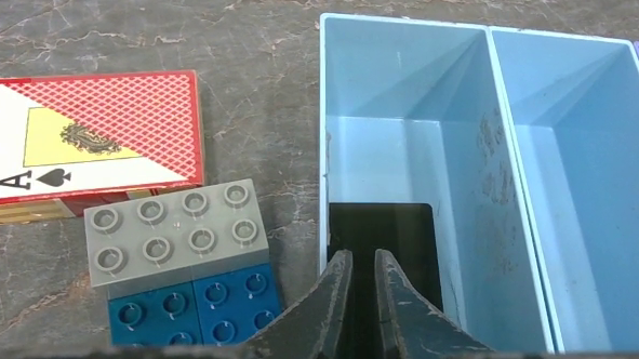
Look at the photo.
**What's the straight-line gap from fingertip to the playing-card box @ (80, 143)?**
0.145 metres.

